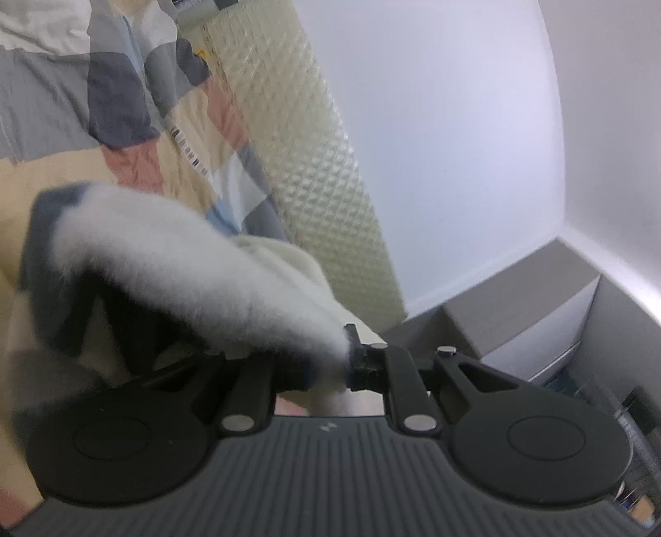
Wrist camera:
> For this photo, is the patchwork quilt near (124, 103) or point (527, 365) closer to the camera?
patchwork quilt near (124, 103)
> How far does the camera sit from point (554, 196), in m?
1.78
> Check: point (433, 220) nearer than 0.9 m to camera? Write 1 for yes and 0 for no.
0
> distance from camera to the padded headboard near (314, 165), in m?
1.23
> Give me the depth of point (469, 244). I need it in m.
1.77
